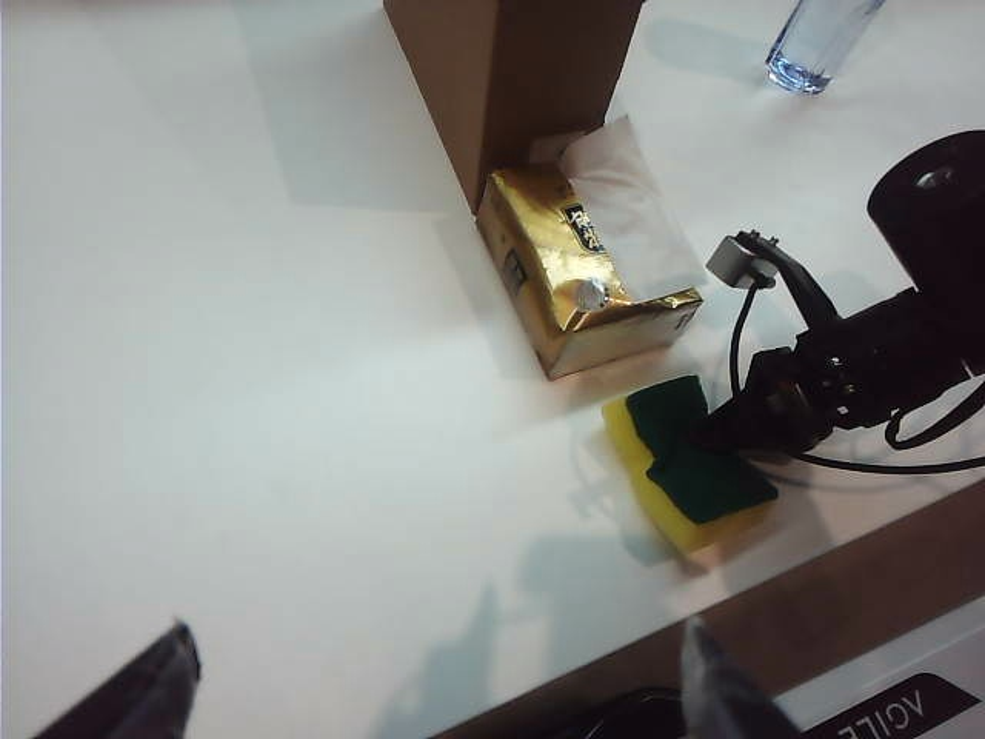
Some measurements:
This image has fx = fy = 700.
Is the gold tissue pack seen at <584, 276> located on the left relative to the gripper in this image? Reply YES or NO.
NO
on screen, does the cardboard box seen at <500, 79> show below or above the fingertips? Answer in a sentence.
The cardboard box seen at <500, 79> appears above the fingertips in the frame.
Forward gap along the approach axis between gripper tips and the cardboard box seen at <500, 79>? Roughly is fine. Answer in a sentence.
Looking down the gripper's axis, the fingertips are behind the cardboard box seen at <500, 79> by 38 centimeters.
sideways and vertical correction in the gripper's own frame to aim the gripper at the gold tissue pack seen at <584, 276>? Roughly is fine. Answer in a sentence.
To center the gold tissue pack seen at <584, 276> on the tool axis, the gripper moves 5 centimeters to the right and 8 centimeters down.
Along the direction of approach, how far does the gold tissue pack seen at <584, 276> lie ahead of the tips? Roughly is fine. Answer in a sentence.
Projected onto the approach axis, the distance from the fingertips to the gold tissue pack seen at <584, 276> comes to 34 centimeters.
